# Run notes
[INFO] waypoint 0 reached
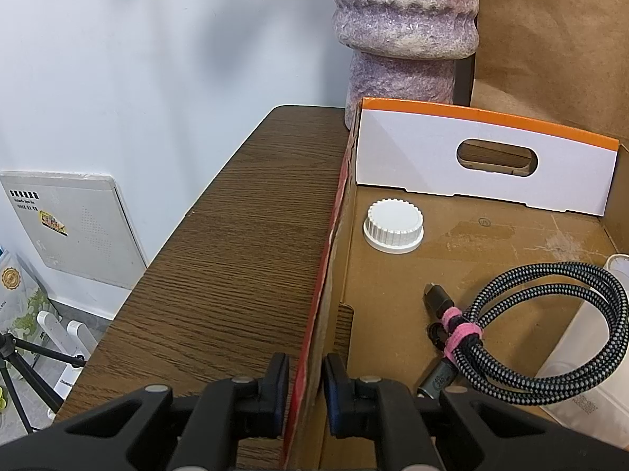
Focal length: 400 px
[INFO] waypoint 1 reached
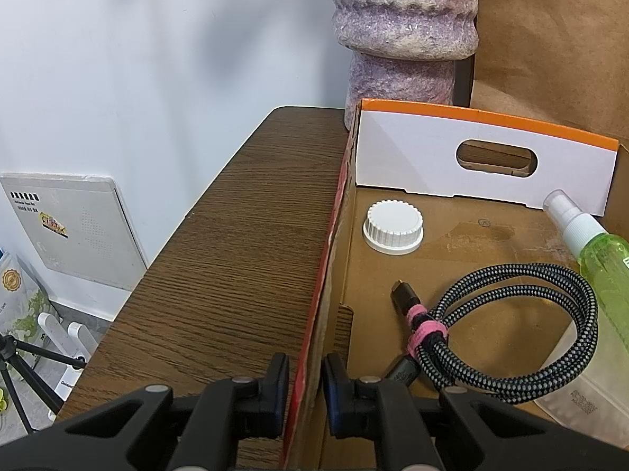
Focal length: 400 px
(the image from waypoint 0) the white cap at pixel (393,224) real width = 3.9 centimetres
